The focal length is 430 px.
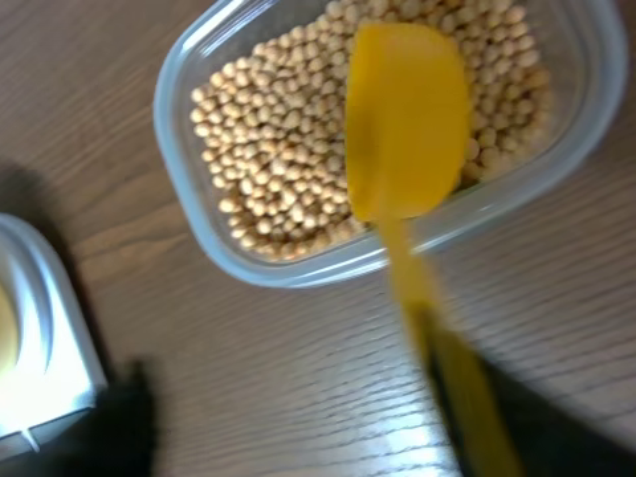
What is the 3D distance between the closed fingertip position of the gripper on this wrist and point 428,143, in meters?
0.09

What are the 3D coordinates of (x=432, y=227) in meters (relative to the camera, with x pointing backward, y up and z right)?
(-0.152, 0.004, 0.040)

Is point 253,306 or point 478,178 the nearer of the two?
point 478,178

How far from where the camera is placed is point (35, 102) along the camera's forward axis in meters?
0.30

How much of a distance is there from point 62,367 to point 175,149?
0.19 m

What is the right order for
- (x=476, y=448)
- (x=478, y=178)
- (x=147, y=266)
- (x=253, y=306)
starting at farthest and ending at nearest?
(x=147, y=266)
(x=253, y=306)
(x=478, y=178)
(x=476, y=448)

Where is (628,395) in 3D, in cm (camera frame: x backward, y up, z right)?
(-20.0, -7.0, 13.8)

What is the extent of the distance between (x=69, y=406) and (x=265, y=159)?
22.5 centimetres

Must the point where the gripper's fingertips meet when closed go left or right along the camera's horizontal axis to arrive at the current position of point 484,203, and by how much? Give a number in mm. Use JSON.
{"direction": "right", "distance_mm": 62}

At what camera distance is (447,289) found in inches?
8.71

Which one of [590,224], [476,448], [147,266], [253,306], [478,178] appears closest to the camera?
[476,448]

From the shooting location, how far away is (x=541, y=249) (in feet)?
0.68

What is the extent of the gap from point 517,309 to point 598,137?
0.10m

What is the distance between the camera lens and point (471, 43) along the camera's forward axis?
0.557ft

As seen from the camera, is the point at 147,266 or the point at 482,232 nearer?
the point at 482,232

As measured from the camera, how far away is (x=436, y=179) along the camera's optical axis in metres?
0.14

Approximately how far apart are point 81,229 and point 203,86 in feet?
0.55

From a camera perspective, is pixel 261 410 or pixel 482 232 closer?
pixel 482 232

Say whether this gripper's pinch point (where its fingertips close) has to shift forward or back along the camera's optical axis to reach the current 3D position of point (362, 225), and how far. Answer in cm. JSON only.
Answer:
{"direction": "forward", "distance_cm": 7.7}

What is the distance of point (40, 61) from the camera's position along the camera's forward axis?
29.6 cm

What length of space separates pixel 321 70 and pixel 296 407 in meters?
0.18

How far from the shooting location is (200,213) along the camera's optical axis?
178 mm

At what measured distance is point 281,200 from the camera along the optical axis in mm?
188

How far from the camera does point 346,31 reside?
18.4cm

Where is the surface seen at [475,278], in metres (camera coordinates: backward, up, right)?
(-0.217, -0.020, 0.077)

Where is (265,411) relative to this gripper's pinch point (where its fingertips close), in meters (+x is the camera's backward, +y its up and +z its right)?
(-0.162, -0.070, -0.025)
